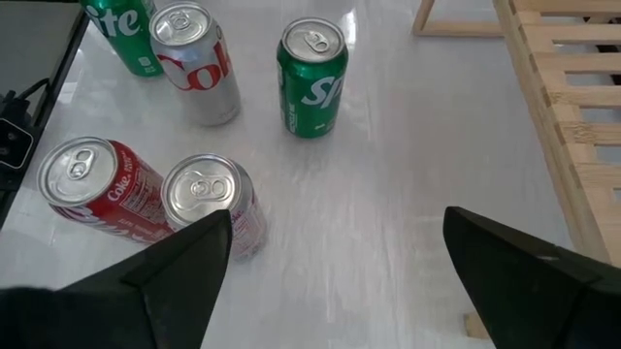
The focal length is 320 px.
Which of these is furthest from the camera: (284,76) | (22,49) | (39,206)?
(22,49)

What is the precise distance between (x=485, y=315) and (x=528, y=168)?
34.4cm

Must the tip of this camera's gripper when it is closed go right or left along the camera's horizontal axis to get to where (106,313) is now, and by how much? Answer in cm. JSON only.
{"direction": "left", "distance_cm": 4.4}

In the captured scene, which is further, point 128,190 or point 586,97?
point 128,190

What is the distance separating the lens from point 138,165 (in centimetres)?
23.8

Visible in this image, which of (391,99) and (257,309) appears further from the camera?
(391,99)

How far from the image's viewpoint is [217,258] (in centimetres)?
9.3

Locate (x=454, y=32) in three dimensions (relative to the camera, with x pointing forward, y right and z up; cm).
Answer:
(44.0, 20.5, 20.0)

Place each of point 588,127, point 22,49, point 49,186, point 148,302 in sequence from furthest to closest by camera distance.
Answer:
point 22,49 → point 49,186 → point 588,127 → point 148,302

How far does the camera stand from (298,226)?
12.85 inches

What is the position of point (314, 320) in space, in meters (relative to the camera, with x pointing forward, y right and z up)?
(0.289, 0.005, -0.136)

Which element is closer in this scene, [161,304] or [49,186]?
[161,304]

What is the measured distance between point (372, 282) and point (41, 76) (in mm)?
482

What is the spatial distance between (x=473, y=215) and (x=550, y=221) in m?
0.318

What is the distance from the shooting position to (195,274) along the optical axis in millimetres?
80

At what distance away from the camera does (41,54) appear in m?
0.419

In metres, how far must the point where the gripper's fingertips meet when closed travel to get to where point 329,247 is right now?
0.216

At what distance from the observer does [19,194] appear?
0.336 m

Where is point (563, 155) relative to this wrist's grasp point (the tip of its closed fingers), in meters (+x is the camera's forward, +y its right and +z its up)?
(0.071, 0.137, 0.029)

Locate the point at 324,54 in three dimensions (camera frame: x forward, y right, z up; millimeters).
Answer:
(264, 12, 100)

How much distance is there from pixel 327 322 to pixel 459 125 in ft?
0.902

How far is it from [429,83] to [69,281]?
46.2 centimetres

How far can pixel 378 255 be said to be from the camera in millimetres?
315

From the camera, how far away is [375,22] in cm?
45.8

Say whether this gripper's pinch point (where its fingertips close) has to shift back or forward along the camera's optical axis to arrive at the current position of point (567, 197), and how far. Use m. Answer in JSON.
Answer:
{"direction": "forward", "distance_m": 0.069}

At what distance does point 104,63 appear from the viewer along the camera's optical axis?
16.33 inches

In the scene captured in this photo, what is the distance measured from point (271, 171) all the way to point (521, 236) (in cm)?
29.0
